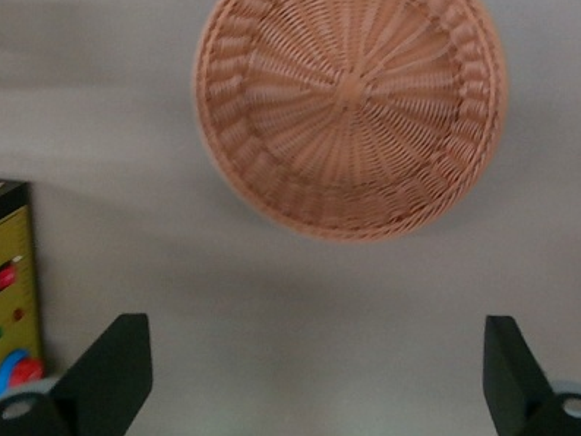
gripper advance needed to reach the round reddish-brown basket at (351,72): 421 mm.
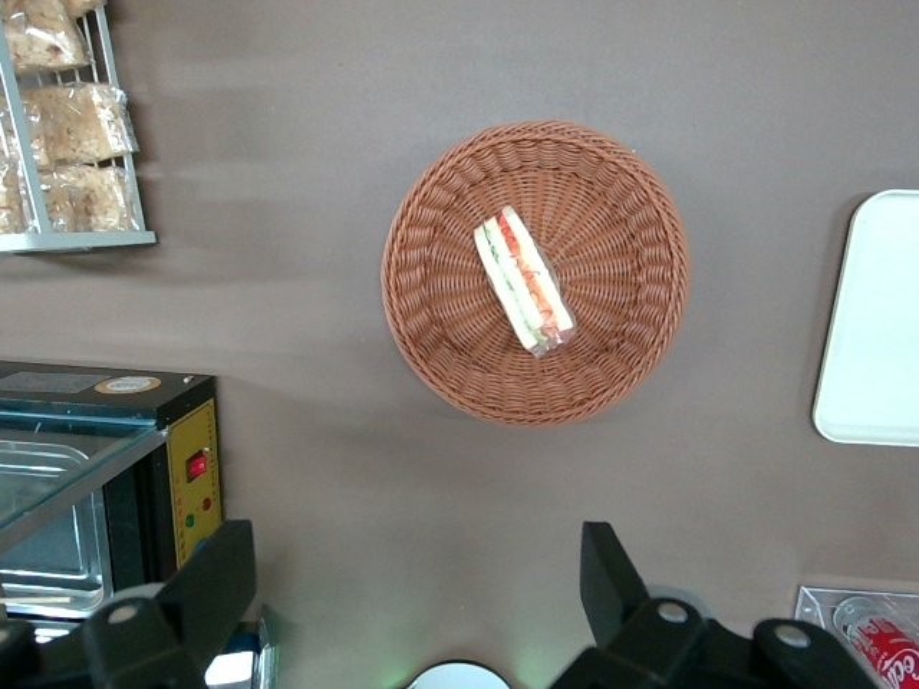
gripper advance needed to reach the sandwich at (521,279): 347 mm.
